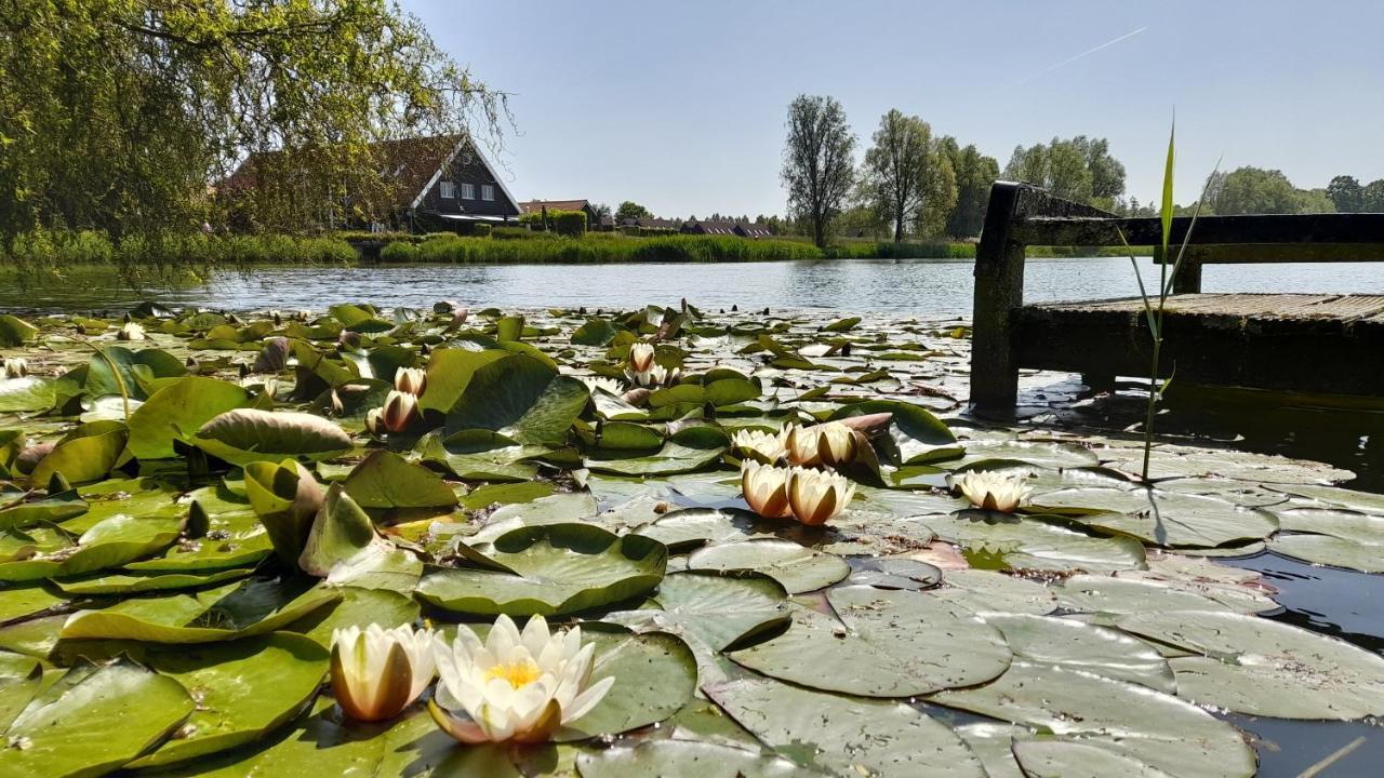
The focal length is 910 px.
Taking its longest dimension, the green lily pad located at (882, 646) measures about 207 mm.
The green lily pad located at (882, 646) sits 695 mm from the camera.
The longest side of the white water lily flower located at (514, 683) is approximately 116 mm.
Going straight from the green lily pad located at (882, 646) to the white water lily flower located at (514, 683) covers 279 mm.
